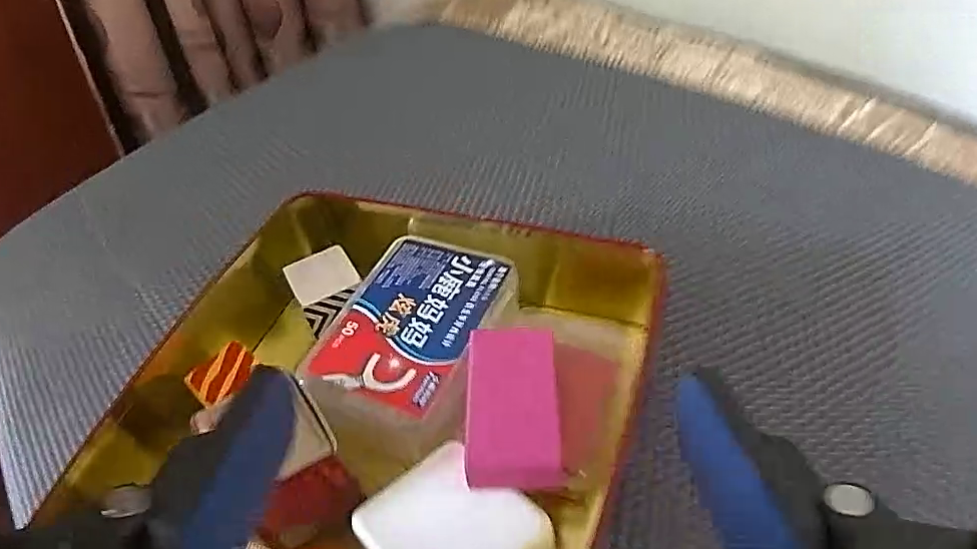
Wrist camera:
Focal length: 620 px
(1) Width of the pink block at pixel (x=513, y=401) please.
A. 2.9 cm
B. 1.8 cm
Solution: A
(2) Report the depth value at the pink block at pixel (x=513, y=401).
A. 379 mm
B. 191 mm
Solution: B
